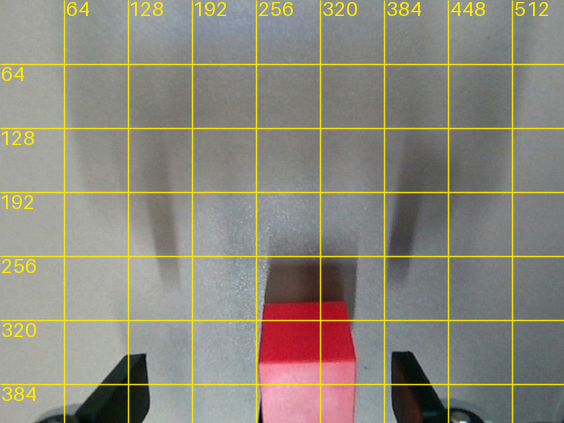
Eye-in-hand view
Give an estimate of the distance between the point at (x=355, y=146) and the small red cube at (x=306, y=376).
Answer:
8.3 centimeters
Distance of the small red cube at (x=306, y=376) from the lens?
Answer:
14.4 centimeters
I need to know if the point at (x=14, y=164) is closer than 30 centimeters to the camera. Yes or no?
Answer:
yes
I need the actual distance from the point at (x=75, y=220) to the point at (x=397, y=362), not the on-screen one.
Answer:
13.1 centimeters
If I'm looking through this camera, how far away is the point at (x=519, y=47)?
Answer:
13.1 centimeters
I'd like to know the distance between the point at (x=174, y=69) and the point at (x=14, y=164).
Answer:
7.2 centimeters
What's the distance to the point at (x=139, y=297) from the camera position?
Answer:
17.7 centimeters
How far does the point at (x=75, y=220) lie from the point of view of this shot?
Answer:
16.4 centimeters
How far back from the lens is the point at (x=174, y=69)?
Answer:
13.9 centimeters
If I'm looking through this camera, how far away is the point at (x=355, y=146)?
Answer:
14.7 centimeters
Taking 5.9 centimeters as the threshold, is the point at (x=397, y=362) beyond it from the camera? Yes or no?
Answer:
yes
